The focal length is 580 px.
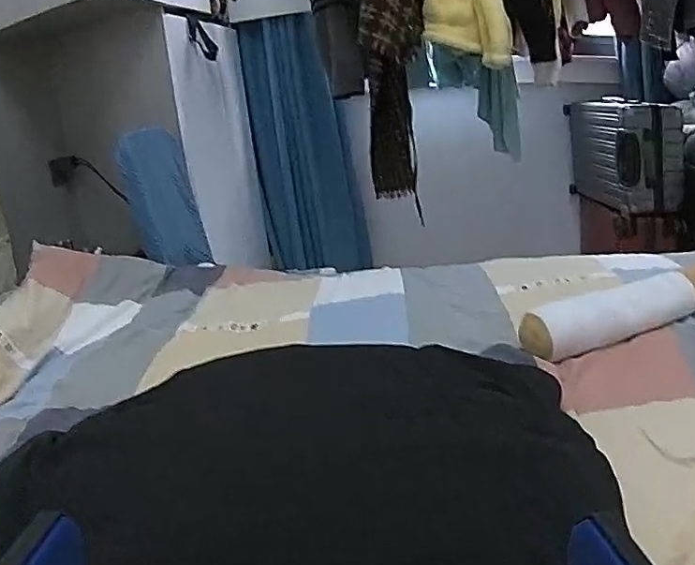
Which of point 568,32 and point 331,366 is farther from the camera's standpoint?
point 568,32

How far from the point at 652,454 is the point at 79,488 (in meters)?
0.543

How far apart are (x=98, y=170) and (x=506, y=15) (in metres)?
1.296

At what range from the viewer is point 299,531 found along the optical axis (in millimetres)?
331

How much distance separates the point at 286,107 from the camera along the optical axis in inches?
92.03

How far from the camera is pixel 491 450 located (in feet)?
1.264

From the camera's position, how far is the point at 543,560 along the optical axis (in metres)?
0.299

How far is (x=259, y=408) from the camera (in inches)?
17.79

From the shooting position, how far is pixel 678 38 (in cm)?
159.5

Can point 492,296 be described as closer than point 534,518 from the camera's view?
No

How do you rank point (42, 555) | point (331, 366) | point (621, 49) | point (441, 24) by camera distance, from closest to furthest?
point (42, 555), point (331, 366), point (441, 24), point (621, 49)

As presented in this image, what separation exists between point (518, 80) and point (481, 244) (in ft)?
2.546

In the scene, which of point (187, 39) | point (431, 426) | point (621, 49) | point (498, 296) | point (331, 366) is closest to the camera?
point (431, 426)

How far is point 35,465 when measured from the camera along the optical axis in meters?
0.412

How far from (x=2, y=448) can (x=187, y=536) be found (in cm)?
50.9

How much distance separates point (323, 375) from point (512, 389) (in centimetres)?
18.1

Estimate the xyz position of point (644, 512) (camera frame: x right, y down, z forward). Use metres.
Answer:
(0.273, 0.200, 0.441)

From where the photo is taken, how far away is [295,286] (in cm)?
115.5

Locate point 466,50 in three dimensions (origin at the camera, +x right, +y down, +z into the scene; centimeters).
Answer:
(31.6, -61.9, 141.9)

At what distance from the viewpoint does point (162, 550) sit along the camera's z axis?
0.326 metres

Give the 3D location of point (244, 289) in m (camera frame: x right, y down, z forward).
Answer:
(-0.209, 0.012, 1.168)

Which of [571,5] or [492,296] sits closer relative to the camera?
[492,296]

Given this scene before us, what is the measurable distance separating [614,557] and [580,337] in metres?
0.686
